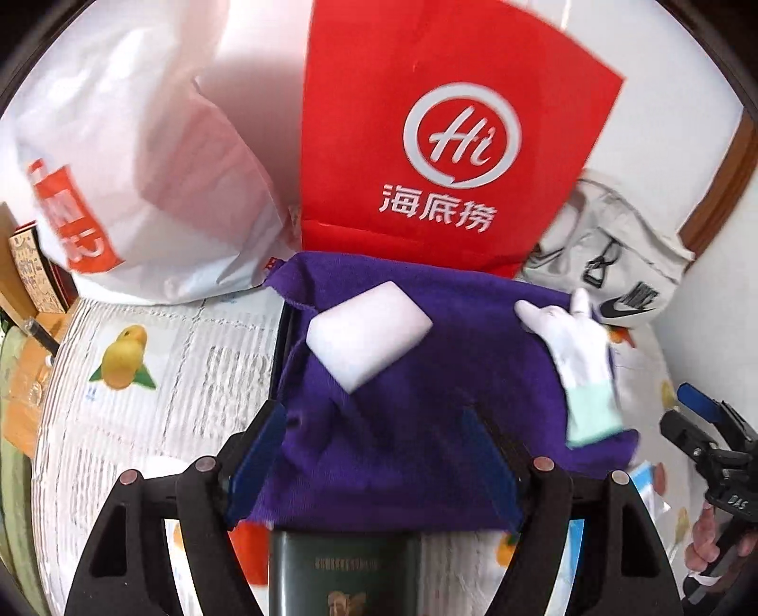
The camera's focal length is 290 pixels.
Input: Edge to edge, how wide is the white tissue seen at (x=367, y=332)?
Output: 56 mm
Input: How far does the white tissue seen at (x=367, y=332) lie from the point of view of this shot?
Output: 202 mm
